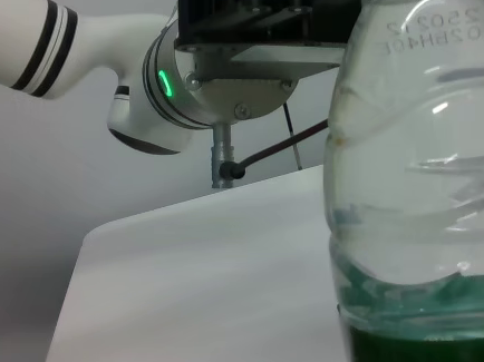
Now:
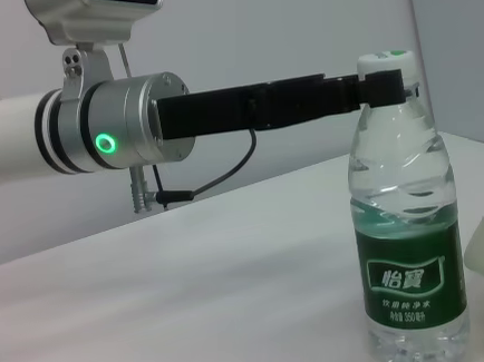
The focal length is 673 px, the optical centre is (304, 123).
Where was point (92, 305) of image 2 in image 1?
[232, 269]
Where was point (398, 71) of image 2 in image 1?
moved
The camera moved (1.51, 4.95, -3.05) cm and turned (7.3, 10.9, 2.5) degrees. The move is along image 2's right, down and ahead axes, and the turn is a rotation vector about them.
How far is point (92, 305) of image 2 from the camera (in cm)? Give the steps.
Match in image 1: (232, 269)
Lens distortion: small
Without the rotation = (232, 269) rotated by (-7.3, -10.9, -2.5) degrees = (102, 376)
Shift in y = 376 - 305 = 71 px
Pixels from centre = 376 - 123 = 253 px
Depth = (focal length * move down - pixels from centre * move ahead) / shift = (673 * 4.95 - 253 * (-3.05)) / 71 = (3331.35 - (-771.65)) / 71 = 4103 / 71 = 57.8 cm
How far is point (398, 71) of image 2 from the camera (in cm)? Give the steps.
Match in image 1: it moved, so can't triangulate
Depth by eye ≈ 35.2 cm
